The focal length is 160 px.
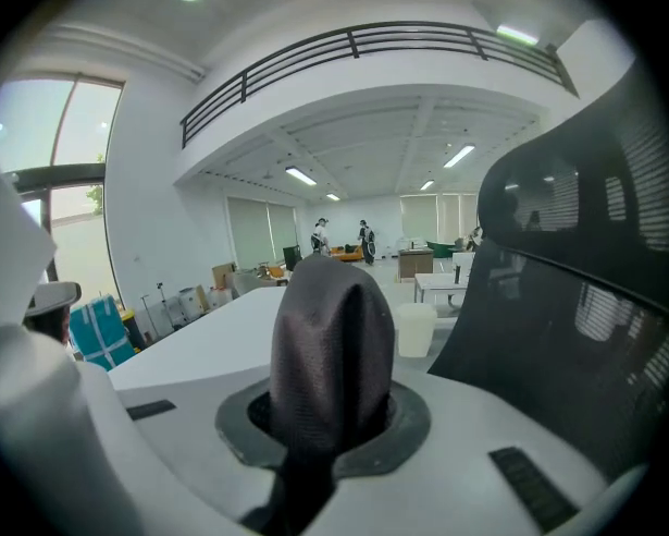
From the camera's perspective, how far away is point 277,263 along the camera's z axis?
511.4 centimetres

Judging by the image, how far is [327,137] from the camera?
2.237 metres

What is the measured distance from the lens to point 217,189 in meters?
2.795

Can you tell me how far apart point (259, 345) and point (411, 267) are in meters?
3.531

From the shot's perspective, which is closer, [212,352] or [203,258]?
[212,352]

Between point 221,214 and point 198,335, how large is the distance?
3.385 meters

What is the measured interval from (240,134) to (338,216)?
14.721 feet

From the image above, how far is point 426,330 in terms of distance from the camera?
106.2 cm

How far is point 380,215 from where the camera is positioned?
5.469 metres

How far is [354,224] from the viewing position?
18.737ft

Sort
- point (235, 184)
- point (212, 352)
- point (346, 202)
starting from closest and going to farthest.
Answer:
point (212, 352), point (235, 184), point (346, 202)

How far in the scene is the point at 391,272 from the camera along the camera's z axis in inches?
169.04

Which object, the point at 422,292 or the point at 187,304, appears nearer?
the point at 422,292

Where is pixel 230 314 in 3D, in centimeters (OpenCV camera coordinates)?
(-47.8, 21.1, 66.2)

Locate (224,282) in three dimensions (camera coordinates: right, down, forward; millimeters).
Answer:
(-2267, 295, 3011)

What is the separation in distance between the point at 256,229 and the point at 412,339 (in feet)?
14.323

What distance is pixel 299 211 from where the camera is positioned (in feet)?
18.895

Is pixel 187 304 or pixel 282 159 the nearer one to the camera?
pixel 187 304

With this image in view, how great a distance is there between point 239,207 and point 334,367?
4415 mm

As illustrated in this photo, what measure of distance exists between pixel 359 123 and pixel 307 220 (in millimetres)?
4159

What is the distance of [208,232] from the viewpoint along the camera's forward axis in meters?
2.693

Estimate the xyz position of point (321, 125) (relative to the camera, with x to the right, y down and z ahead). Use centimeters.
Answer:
(-17.4, -199.2, 189.7)

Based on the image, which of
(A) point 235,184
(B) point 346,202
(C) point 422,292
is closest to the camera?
(C) point 422,292
